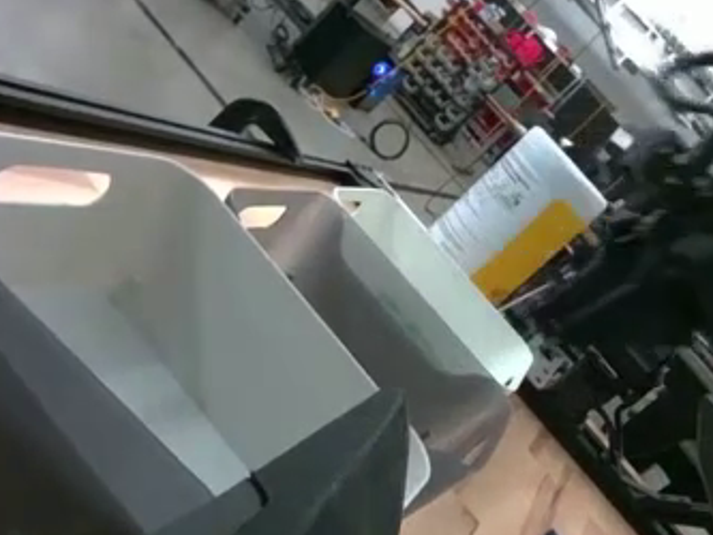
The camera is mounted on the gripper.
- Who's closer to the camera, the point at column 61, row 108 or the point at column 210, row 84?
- the point at column 61, row 108
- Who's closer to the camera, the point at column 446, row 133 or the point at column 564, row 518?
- the point at column 564, row 518
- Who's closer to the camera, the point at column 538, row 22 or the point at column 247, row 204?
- the point at column 247, row 204
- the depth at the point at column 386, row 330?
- 0.507m
